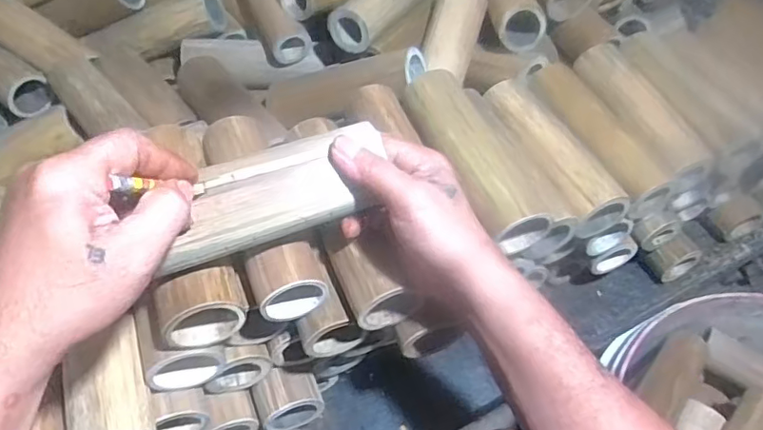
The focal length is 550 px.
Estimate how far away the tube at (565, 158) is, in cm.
53.0
